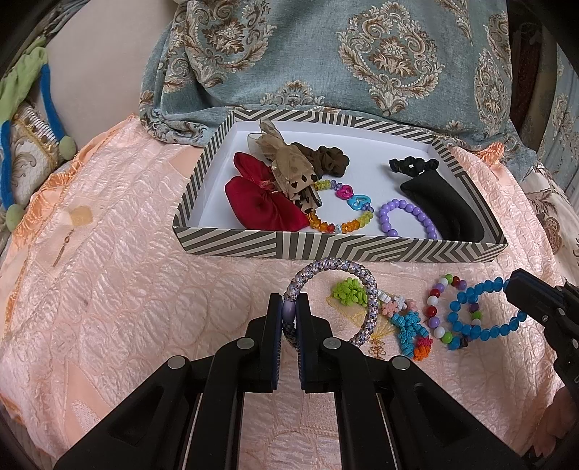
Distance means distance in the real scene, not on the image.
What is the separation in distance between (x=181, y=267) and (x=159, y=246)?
36mm

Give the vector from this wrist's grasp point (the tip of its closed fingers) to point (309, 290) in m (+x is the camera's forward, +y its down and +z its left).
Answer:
(0.031, 0.000, -0.015)

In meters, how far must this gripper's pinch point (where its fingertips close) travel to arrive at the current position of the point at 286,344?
0.032

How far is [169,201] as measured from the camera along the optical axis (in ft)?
0.693

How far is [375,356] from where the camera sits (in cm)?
13.0

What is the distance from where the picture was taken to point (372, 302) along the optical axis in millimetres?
116

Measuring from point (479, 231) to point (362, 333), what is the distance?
18.3 centimetres

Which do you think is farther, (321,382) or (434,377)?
(434,377)

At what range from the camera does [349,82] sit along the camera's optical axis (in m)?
0.301

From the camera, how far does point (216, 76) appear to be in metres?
0.285

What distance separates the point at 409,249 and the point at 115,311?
0.788ft

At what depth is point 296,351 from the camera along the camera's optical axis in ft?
0.434

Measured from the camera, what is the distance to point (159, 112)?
0.303m

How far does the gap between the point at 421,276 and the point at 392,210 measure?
7.9 cm

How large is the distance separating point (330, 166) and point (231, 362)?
21.4 centimetres

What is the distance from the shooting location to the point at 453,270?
17.5cm

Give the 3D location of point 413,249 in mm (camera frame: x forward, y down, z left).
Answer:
(160, 6, -100)

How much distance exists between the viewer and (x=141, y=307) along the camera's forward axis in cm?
13.7

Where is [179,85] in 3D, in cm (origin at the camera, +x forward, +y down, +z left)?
(28.0, -27.4, 19.1)

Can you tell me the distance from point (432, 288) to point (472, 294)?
1.62 inches

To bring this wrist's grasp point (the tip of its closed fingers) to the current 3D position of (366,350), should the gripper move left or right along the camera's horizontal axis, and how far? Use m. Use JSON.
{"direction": "right", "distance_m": 0.053}

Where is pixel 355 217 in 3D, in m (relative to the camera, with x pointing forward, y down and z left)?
(0.208, -0.024, -0.064)

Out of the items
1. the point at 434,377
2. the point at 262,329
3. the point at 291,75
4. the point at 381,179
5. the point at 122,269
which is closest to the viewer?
the point at 262,329

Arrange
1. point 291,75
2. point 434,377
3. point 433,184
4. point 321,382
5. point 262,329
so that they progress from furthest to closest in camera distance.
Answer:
1. point 291,75
2. point 433,184
3. point 434,377
4. point 262,329
5. point 321,382

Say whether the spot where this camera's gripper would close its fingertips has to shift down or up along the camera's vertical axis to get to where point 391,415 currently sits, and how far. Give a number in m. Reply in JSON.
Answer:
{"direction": "down", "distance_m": 0.021}

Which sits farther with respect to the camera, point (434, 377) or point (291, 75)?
point (291, 75)

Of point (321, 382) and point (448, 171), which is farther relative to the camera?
point (448, 171)
